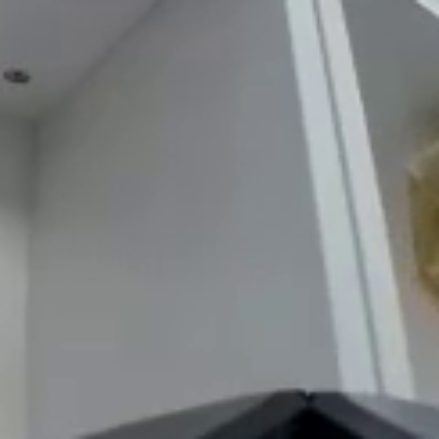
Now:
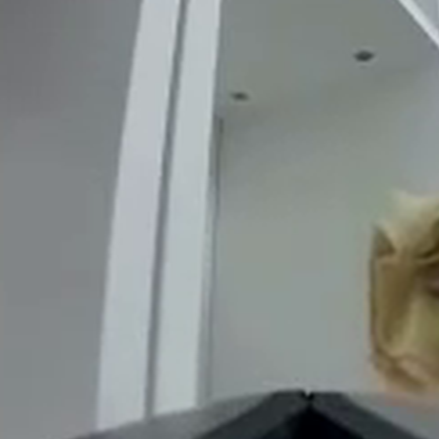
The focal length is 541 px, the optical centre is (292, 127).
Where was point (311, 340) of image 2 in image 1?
out of view
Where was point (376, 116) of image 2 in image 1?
out of view
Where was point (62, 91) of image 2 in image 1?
[238, 270]
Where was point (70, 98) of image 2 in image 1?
[250, 279]
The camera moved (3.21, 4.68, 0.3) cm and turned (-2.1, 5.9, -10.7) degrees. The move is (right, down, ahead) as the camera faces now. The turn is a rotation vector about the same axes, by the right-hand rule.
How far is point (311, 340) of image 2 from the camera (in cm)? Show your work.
In image 1: out of view, so can't triangulate
Depth ≈ 40.8 cm
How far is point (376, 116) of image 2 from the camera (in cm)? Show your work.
In image 1: out of view, so can't triangulate
Depth ≈ 43.9 cm
